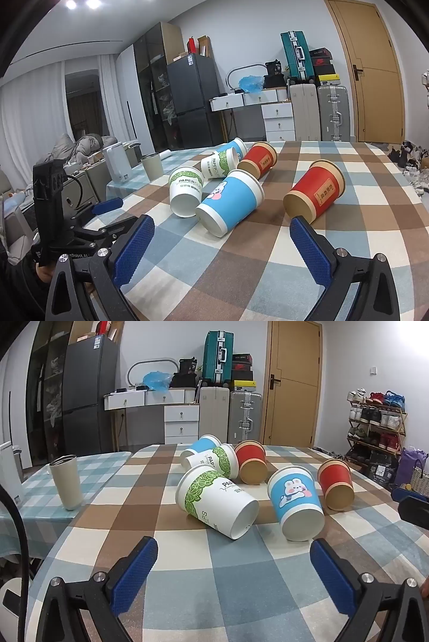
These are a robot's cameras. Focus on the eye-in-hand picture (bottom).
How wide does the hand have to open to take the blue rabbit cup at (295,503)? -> About 0.062 metres
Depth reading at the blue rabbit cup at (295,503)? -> About 0.217 metres
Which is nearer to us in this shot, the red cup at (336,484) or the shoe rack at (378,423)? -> The red cup
